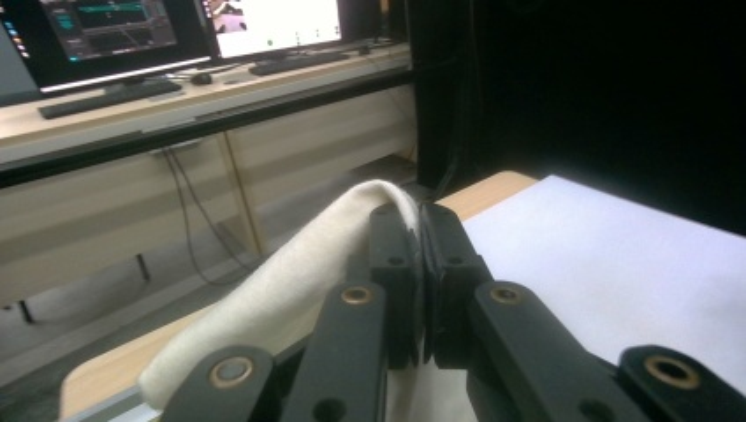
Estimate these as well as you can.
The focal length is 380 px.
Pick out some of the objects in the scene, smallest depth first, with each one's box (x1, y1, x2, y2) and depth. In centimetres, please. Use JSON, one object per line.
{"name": "black computer monitor", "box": [0, 0, 211, 95], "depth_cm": 126.6}
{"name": "black keyboard", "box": [39, 81, 181, 120], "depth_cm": 131.3}
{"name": "black computer mouse", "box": [190, 74, 213, 86], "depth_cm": 144.2}
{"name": "black keyboard", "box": [250, 53, 348, 76], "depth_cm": 158.7}

